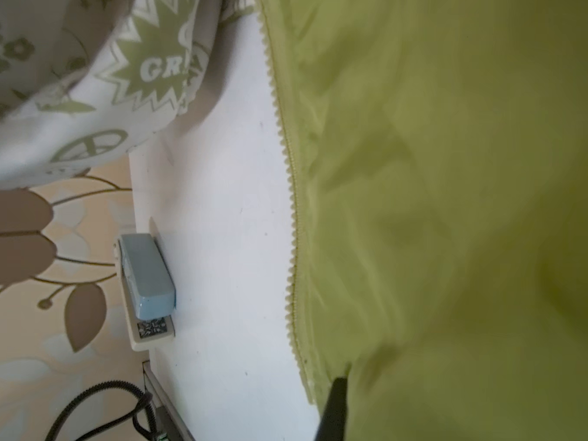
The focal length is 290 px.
Q: For this image, determine the depth of the surface at (207, 422).
A: 276 millimeters.
Q: Give me the range from the camera to the surface at (369, 19).
A: 79 millimeters.
Q: How far is the surface at (150, 46) from where the picture was taken?
A: 141 millimeters.
Q: From the camera, how far is the surface at (286, 141)?
A: 126 millimeters.
Q: Is the distance from the camera to the surface at (475, 28) smaller than the distance from the camera to the surface at (174, 340)? Return a boolean.
A: True
